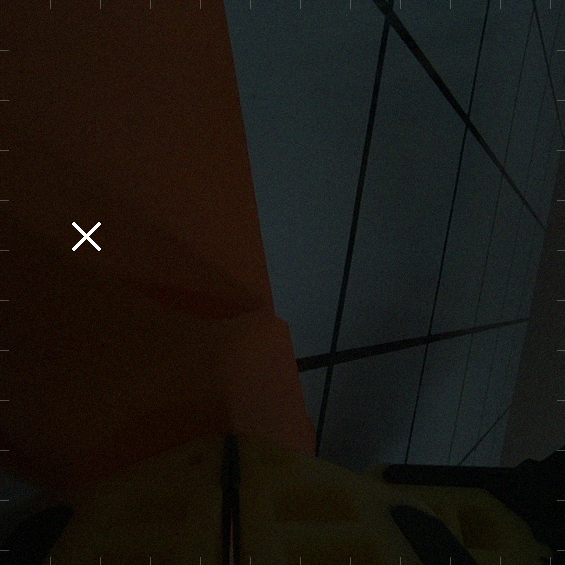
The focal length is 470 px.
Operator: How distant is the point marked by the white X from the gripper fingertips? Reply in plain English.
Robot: Measured from the fingertips, the point marked by the white X is 54 mm away.
